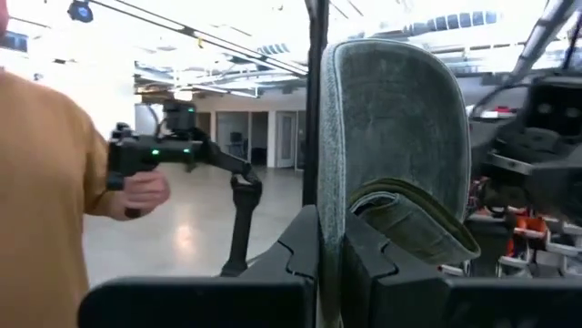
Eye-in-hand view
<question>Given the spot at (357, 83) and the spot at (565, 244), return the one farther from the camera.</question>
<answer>The spot at (565, 244).</answer>
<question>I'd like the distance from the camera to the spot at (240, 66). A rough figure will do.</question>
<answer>5.3 metres.</answer>
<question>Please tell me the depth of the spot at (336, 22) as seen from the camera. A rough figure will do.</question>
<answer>4.4 metres.</answer>
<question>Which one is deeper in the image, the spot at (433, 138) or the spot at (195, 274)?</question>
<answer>The spot at (195, 274).</answer>
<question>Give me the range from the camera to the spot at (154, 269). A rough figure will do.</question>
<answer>2.9 metres.</answer>
